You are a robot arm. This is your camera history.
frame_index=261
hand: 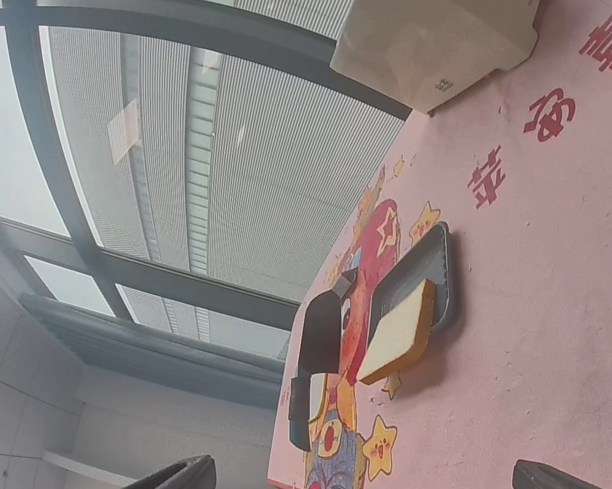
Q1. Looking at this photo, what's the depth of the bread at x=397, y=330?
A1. about 0.258 metres

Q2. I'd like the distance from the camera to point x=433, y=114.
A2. about 0.423 metres

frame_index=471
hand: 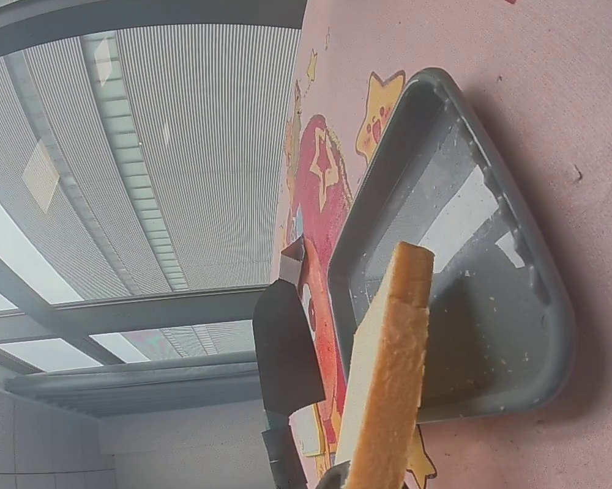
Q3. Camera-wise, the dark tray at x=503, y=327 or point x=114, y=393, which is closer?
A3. the dark tray at x=503, y=327

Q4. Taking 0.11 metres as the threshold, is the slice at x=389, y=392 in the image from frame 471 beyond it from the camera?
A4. no

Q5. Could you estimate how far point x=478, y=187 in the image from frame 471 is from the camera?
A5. about 0.085 metres

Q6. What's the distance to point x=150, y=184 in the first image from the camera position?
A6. about 1.337 metres

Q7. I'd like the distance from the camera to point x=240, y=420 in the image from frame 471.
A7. about 3.450 metres

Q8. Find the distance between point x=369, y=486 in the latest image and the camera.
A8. about 0.054 metres

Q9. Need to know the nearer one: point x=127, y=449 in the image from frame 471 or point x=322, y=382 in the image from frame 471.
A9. point x=322, y=382 in the image from frame 471

